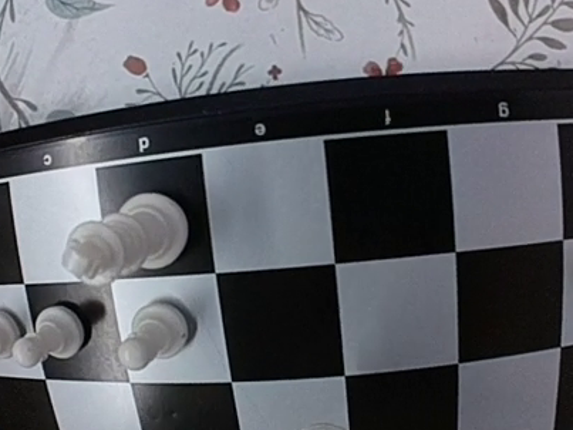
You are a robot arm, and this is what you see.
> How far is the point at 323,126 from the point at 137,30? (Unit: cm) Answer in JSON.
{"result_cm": 6.9}
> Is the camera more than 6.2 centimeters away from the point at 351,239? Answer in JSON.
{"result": true}
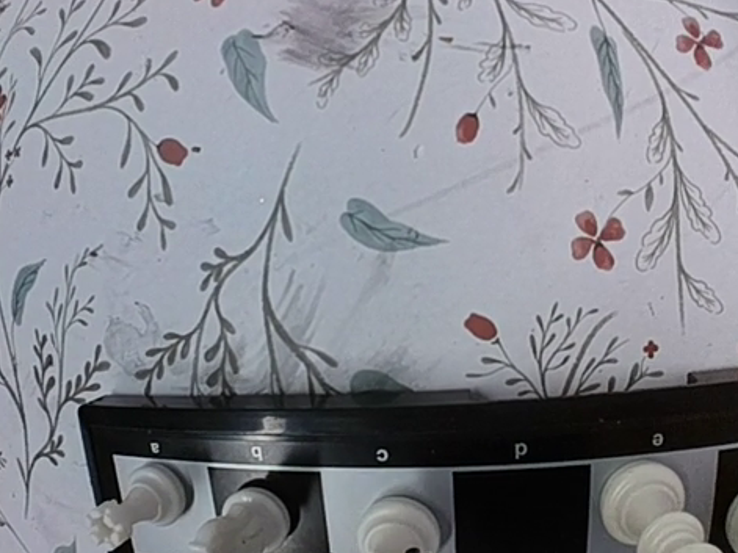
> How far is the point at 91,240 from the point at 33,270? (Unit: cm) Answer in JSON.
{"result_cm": 3.1}
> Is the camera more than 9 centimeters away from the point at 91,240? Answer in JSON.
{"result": true}
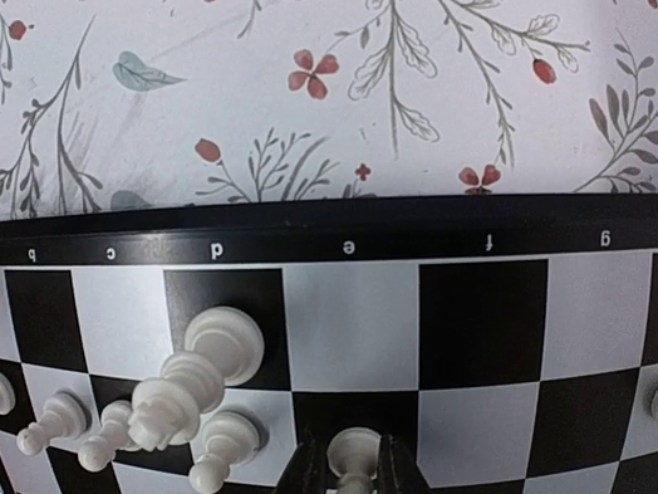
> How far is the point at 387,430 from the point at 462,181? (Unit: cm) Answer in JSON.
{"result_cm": 6.7}
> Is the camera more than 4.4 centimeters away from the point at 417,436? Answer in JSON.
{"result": true}
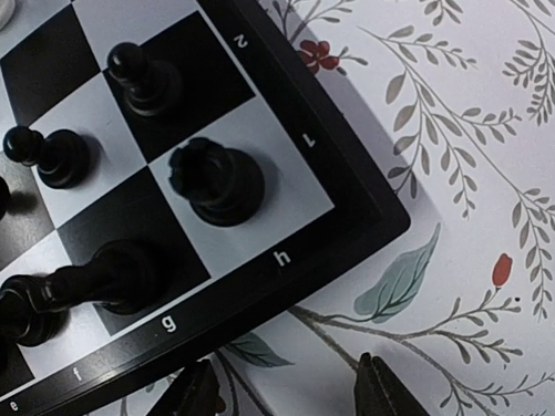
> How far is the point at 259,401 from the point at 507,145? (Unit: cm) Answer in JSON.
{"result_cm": 10.6}
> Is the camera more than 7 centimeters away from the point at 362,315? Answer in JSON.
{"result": true}
